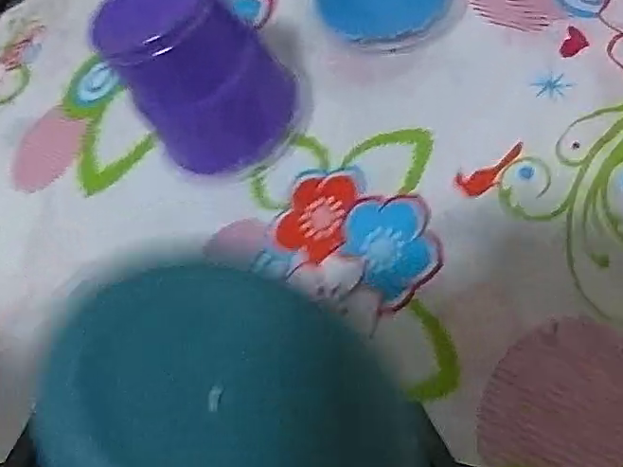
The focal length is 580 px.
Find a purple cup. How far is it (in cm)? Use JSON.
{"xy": [198, 70], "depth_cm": 20.7}
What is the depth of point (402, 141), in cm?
22.2
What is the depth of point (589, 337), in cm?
16.0
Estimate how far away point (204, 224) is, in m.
0.249
